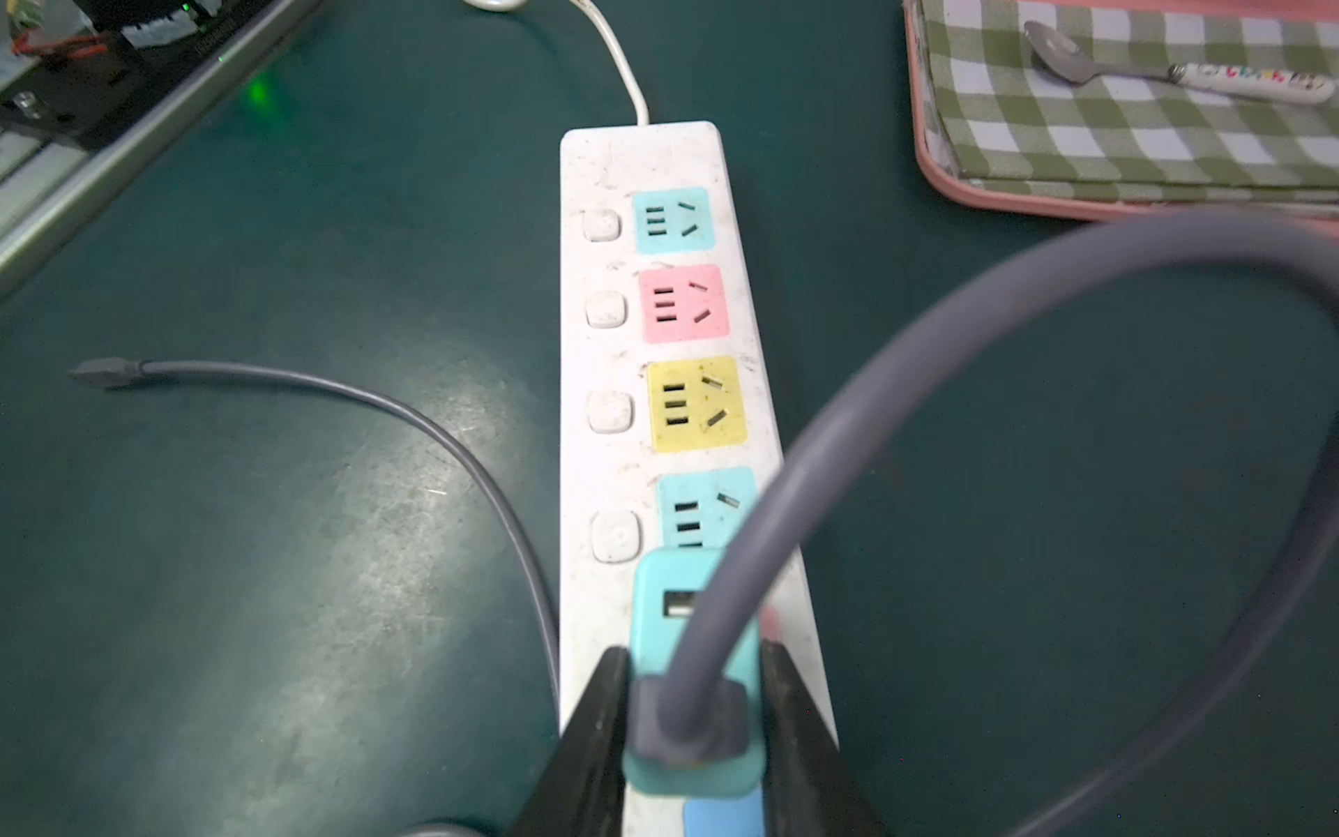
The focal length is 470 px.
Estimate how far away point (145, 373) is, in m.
0.209
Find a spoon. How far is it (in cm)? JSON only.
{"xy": [1062, 65], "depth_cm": 29.5}
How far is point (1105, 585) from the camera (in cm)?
18.5
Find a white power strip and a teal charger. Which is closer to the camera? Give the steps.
White power strip: pixel (657, 300), depth ~ 18.7 cm
Teal charger: pixel (671, 570), depth ~ 9.1 cm
Compare the depths: 9.1 < 18.7
Closer: teal charger
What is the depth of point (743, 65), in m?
0.311
